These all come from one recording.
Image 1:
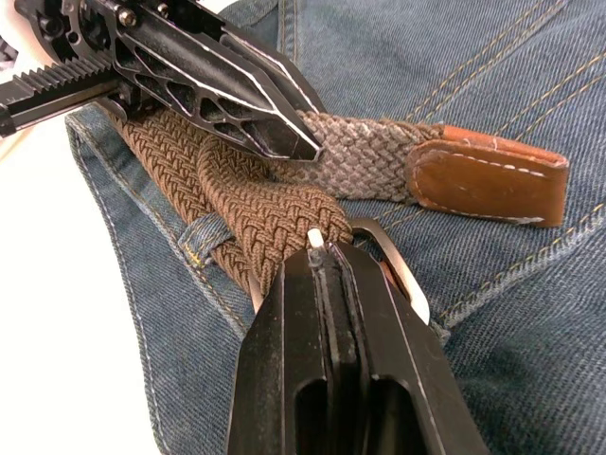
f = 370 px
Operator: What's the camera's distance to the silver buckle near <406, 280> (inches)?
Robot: 3.7 inches
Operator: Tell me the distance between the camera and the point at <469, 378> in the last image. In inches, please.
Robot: 3.5 inches
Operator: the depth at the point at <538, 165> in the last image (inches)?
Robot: 3.5 inches
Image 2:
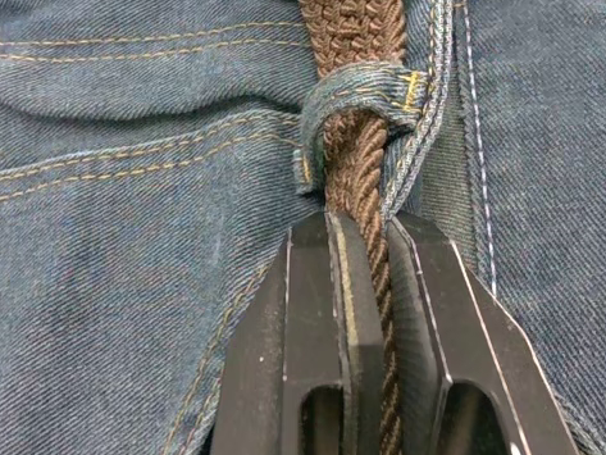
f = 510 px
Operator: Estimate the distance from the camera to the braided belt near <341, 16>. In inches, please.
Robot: 4.0 inches
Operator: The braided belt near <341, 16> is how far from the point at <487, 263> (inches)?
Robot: 2.3 inches
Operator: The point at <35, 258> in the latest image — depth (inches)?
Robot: 4.4 inches
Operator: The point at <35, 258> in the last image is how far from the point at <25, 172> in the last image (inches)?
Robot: 0.9 inches
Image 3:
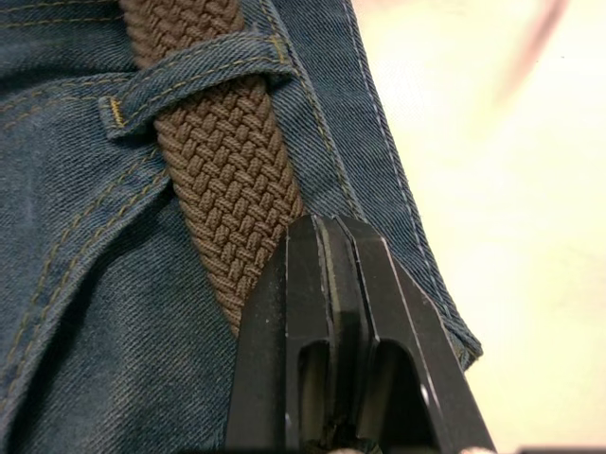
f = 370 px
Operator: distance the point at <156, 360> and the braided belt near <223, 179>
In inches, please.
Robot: 1.7 inches
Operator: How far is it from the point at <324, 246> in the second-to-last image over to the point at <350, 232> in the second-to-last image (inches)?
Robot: 0.2 inches
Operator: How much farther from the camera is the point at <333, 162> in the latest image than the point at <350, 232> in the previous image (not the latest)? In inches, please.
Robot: 0.8 inches
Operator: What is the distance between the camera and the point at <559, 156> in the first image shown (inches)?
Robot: 3.5 inches
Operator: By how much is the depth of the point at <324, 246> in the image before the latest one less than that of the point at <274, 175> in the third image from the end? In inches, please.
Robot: 2.2 inches
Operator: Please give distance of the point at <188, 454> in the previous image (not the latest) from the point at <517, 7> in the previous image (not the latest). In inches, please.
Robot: 4.3 inches
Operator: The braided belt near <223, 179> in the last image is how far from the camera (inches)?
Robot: 3.5 inches
